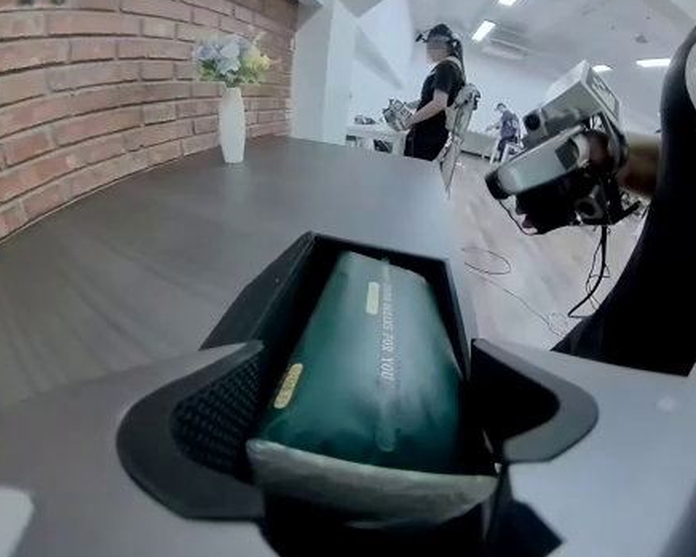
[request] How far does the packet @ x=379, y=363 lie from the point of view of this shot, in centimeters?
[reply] approximately 9.9 cm
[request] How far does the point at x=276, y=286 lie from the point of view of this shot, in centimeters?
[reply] approximately 15.0 cm
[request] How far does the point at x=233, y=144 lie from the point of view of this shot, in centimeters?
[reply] approximately 56.3 cm
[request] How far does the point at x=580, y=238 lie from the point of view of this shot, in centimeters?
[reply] approximately 209.4 cm
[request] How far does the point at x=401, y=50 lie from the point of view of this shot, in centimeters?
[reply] approximately 252.0 cm
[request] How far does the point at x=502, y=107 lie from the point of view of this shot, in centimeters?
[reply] approximately 318.2 cm
